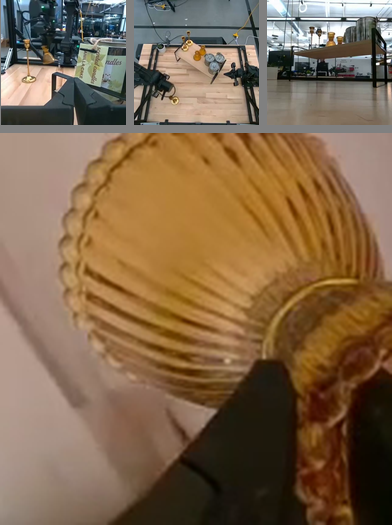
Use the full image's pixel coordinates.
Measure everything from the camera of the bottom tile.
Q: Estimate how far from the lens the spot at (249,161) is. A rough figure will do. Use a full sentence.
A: The camera is separated from the spot at (249,161) by 15 cm.
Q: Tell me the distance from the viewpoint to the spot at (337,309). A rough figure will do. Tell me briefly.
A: The spot at (337,309) sits 11 cm from the camera.
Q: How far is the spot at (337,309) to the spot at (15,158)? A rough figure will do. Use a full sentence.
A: In the real scene, the spot at (337,309) and the spot at (15,158) are separated by 16 cm, point to point.
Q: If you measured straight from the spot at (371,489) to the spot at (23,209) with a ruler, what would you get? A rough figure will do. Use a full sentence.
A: distance from the spot at (371,489) to the spot at (23,209) is roughly 19 cm
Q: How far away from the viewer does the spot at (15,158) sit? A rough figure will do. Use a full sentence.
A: Relative to the camera, the spot at (15,158) sits at a depth of 24 cm.
